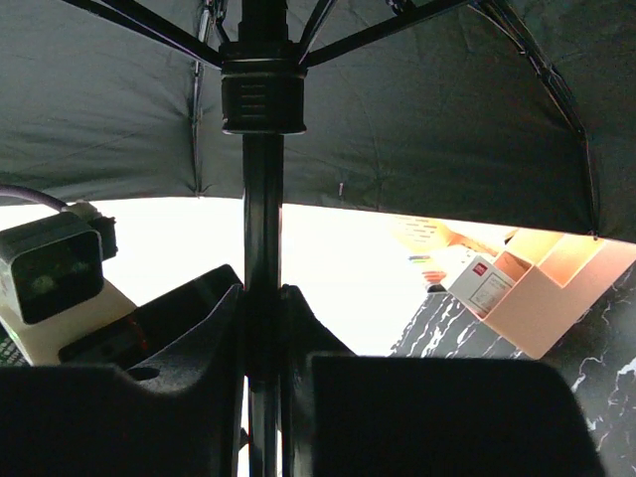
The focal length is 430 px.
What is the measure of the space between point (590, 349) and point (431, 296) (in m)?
0.33

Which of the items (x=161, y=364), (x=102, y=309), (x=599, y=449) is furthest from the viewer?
(x=599, y=449)

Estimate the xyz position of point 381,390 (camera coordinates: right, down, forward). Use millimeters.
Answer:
(5, 11, 33)

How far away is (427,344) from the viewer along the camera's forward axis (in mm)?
708

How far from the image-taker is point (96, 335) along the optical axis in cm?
20.6

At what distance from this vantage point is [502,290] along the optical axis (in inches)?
19.62

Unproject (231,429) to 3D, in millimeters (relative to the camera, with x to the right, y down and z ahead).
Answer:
(-17, 37, 81)

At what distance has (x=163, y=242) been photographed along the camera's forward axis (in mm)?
728

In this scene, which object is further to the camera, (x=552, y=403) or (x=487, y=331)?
(x=487, y=331)

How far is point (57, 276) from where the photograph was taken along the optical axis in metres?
0.20

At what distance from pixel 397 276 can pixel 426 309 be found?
0.308 feet

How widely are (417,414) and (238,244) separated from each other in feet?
2.44

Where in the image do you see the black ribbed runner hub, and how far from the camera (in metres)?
(262, 93), 0.099 metres

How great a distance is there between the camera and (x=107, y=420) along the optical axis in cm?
3.3

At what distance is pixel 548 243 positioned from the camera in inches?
20.88

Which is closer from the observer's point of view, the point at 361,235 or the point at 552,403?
the point at 552,403

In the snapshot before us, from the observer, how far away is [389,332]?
2.683 feet

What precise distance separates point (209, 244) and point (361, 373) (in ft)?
2.44
